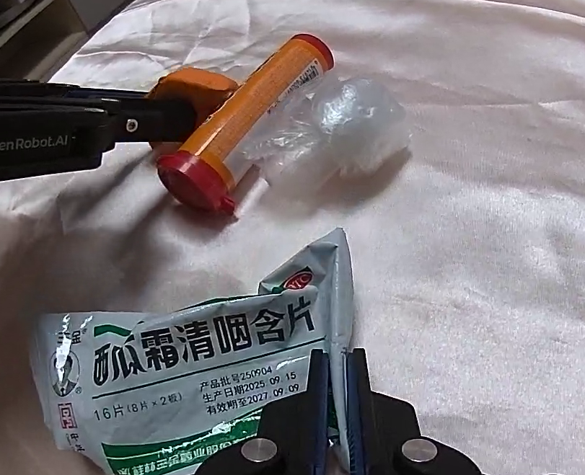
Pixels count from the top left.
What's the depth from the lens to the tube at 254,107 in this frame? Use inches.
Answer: 7.2 inches.
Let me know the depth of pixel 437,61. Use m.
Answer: 0.203 meters.
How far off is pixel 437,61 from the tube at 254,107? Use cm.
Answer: 9.7 centimeters.
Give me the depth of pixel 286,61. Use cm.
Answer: 19.4 centimeters.
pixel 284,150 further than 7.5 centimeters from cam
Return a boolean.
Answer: True
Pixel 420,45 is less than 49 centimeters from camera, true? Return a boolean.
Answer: True
